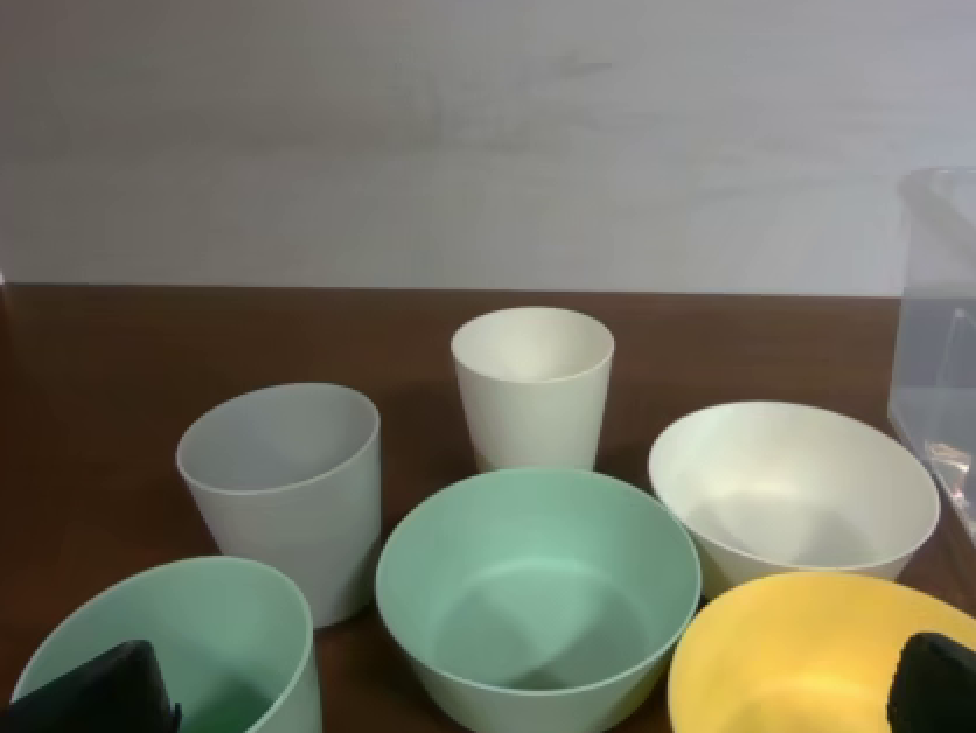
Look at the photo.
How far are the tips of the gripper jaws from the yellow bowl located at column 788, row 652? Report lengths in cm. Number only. 21.2
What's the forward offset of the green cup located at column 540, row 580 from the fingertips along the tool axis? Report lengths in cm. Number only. 19.5
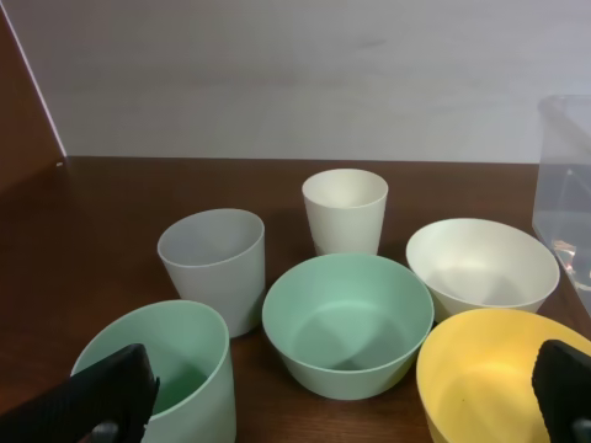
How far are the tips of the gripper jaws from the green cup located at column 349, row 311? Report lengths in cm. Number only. 24.1
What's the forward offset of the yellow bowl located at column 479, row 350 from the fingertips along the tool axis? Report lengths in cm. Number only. 14.0
